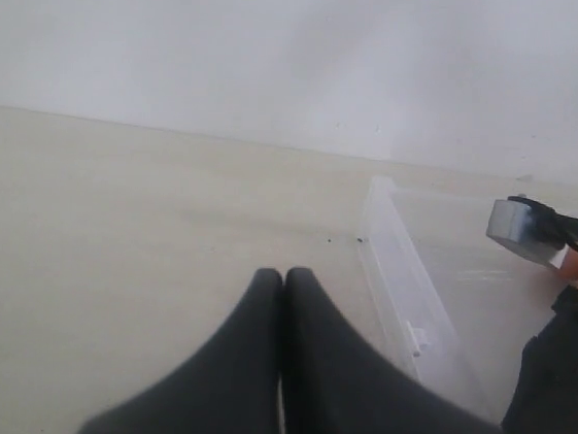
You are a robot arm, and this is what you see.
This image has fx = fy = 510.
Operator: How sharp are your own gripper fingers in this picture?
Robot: Blurry and out of focus
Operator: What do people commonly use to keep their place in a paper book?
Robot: A bookmark
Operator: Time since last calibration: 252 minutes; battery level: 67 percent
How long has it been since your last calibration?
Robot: 252 minutes
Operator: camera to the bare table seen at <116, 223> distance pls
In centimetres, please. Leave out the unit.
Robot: 44.3
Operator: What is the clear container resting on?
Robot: The beige tabletop
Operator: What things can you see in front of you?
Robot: A beige tabletop, a pale wall, a clear plastic bin, dark gripper fingers, and a grey blocky object with black and orange parts at the right.
